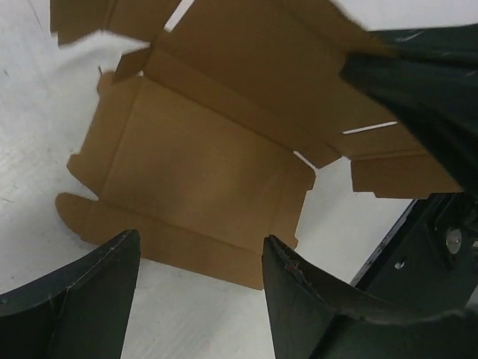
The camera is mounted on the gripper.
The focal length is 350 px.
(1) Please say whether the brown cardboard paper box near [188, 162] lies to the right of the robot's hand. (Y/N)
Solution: N.
